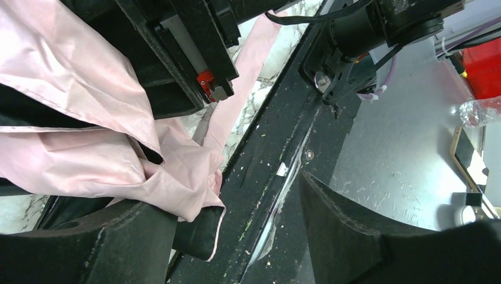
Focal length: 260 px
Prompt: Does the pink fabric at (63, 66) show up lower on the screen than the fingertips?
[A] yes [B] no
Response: B

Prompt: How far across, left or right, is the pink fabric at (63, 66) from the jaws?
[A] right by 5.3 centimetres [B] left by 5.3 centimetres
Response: B

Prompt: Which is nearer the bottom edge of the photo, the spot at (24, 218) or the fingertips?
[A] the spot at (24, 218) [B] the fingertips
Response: A

